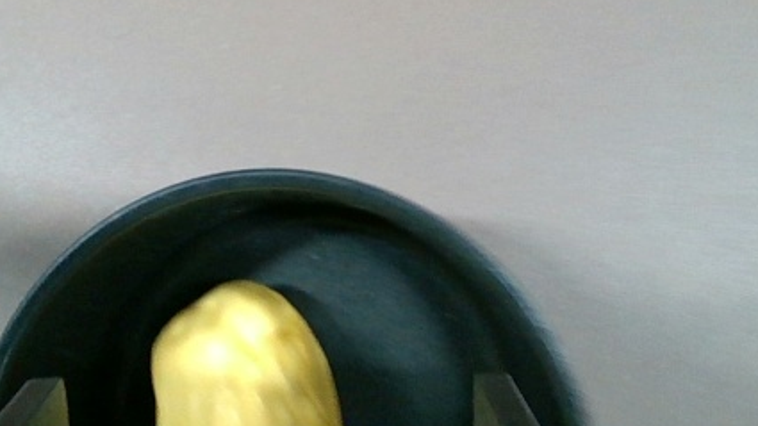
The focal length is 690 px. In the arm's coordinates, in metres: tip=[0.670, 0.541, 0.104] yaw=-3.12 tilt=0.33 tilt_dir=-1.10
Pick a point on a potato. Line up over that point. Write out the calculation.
Potato: at (254, 425)
Going straight down, the gripper lands at: (309, 354)
Offset right in the picture ≈ -0.014 m
Offset up in the picture ≈ -0.019 m
Picture right, in the arm's axes = (cos(yaw), sin(yaw)) = (cos(-3.12), sin(-3.12)) = (-1.000, -0.022)
Picture up, in the arm's axes = (-sin(yaw), cos(yaw)) = (0.022, -1.000)
Move = offset right · picture right + offset up · picture up = -0.014 · (-1.000, -0.022) + (-0.019) · (0.022, -1.000) = (0.014, 0.019) m
New position = tip + move = (0.670, 0.541) + (0.014, 0.019) = (0.684, 0.560) m
Distance to move = √(0.014² + 0.019²) = 0.024 m
Already lined up (within 0.02 m)? 0.024 ≥ 0.02, so no
